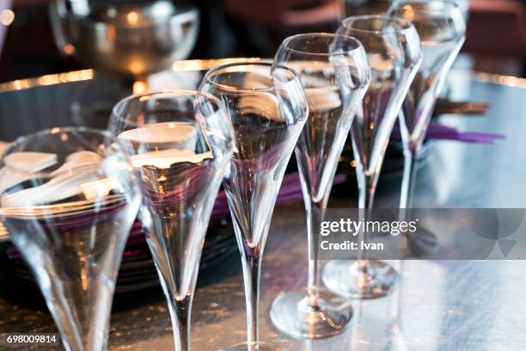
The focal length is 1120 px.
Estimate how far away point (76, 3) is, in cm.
116.9
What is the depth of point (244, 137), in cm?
71.4
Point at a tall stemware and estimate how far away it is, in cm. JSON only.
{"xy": [320, 162], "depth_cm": 78.3}
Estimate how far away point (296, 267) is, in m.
0.871
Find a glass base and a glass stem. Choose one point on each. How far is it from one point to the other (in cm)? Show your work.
Glass base: pixel (309, 316), depth ≈ 81.8 cm
Glass stem: pixel (313, 246), depth ≈ 81.5 cm
Gap in the image plane ≈ 5.1 cm
Depth gap = 81.8 - 81.5 = 0.3 cm
Total distance = √(gap in the image plane² + depth gap²) = √(5.1² + 0.3²) = 5.1 cm
